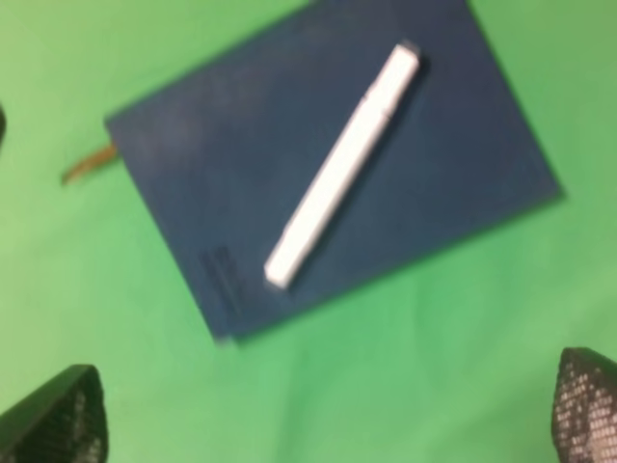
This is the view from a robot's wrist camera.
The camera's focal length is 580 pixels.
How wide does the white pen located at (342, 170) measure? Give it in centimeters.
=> 2.0
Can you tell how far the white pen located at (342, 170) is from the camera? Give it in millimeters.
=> 321
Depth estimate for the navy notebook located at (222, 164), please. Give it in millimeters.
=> 344
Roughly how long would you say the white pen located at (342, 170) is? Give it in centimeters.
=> 15.1
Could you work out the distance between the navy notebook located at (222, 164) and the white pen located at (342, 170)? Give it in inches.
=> 2.9
